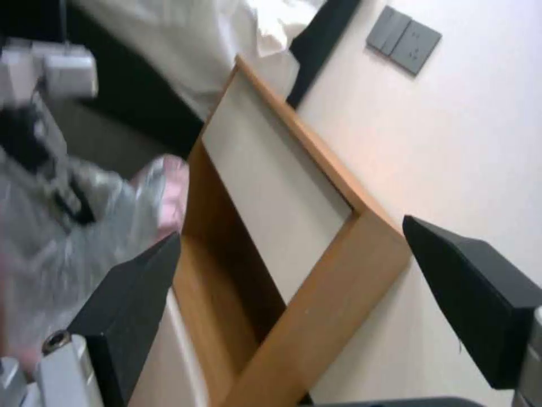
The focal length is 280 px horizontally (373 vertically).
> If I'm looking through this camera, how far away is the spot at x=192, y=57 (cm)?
Approximately 60.4 cm.
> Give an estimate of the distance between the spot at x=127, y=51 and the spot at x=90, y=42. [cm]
It's about 6.5 cm.
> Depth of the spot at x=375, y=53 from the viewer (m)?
Looks like 0.757 m.
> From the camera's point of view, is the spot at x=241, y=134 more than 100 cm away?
no
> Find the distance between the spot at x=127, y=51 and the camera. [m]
Somewhere near 0.551 m.
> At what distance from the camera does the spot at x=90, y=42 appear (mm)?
About 517 mm from the camera.
